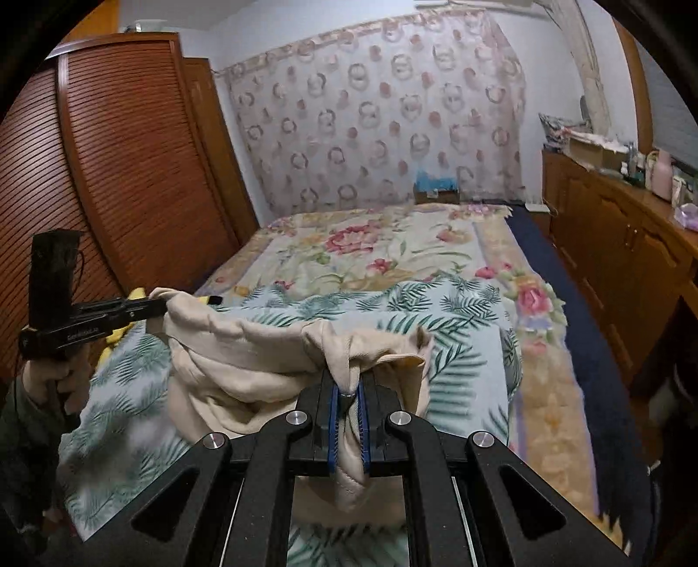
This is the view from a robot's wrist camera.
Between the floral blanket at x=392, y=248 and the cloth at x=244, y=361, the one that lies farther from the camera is the floral blanket.
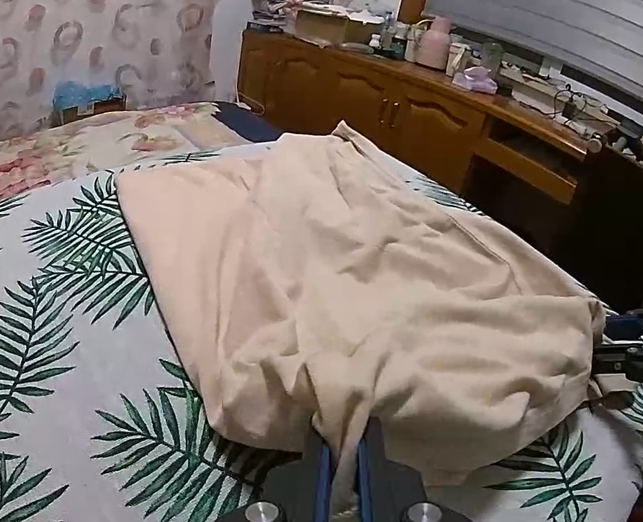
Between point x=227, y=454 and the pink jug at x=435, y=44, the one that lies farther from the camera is the pink jug at x=435, y=44.
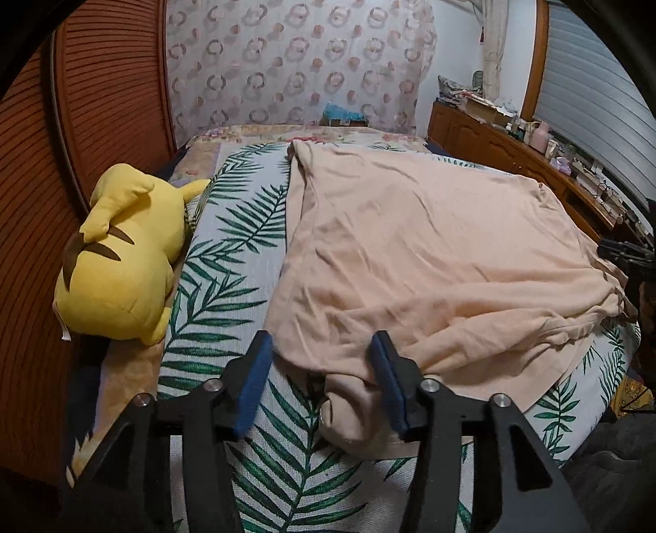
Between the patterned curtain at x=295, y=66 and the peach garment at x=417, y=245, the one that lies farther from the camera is the patterned curtain.
